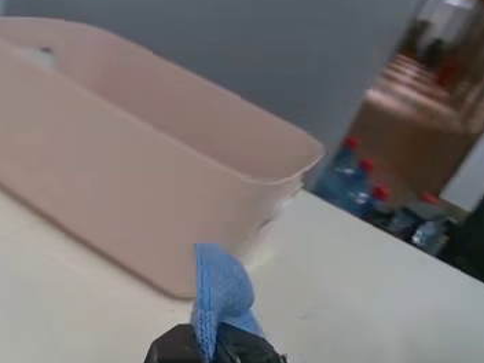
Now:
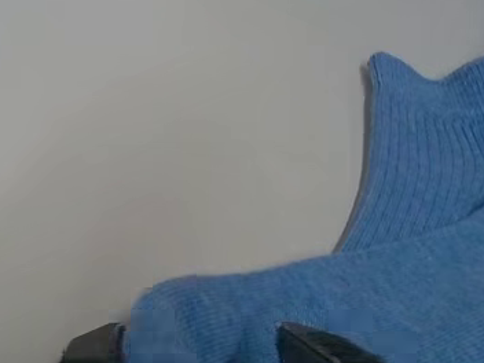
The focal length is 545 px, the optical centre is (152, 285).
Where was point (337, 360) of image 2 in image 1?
on the gripper
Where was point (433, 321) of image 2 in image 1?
out of view
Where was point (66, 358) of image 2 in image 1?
on the gripper
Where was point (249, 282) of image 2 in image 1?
out of view
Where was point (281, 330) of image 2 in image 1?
on the gripper
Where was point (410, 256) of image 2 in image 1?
out of view
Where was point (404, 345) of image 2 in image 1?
out of view
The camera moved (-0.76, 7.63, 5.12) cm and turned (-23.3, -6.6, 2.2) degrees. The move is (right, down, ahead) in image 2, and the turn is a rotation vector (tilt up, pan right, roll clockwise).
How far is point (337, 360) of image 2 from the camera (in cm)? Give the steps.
In image 1: it moves with the camera, so can't triangulate
Depth ≈ 7.5 cm
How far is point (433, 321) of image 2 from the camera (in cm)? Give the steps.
In image 1: out of view, so can't triangulate
Depth ≈ 12.8 cm
